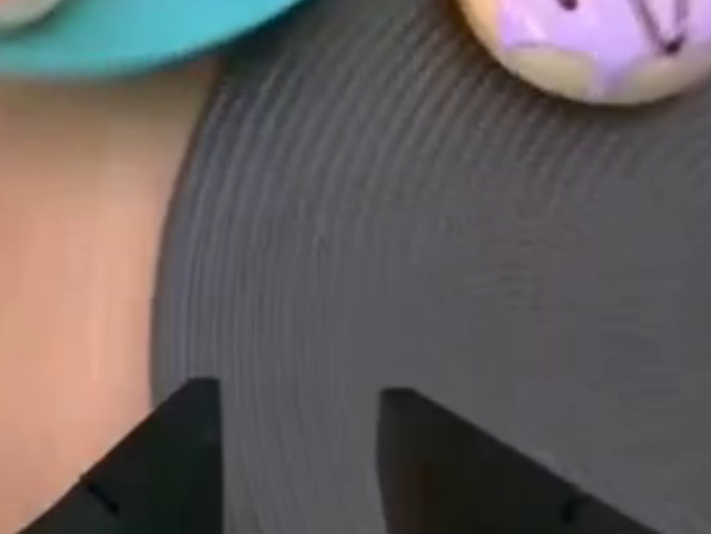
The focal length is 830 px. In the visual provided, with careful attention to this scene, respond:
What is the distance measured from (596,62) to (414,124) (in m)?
0.05

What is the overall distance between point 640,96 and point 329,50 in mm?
87

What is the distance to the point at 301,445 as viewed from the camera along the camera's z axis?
207 mm

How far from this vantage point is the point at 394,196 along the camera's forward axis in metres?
0.23

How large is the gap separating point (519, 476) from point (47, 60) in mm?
184

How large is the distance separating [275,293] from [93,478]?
0.15 metres

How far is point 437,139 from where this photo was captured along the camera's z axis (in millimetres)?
243

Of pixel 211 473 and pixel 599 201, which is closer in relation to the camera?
pixel 211 473

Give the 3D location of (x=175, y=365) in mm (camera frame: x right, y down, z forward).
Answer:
(-46, 25, 209)

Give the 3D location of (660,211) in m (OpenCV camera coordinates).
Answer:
(0.084, -0.015, 0.246)

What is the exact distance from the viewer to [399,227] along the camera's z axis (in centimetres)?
23.2

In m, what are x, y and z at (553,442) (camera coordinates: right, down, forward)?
(0.048, 0.044, 0.217)

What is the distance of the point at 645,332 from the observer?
9.13 inches

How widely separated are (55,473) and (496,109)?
0.520 feet

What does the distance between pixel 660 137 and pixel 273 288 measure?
0.401 feet

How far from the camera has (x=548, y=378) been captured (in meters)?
0.22

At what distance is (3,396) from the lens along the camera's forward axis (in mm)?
200

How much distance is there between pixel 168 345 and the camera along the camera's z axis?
211 mm

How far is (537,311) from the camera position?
0.23 m

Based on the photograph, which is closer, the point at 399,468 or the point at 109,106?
the point at 399,468
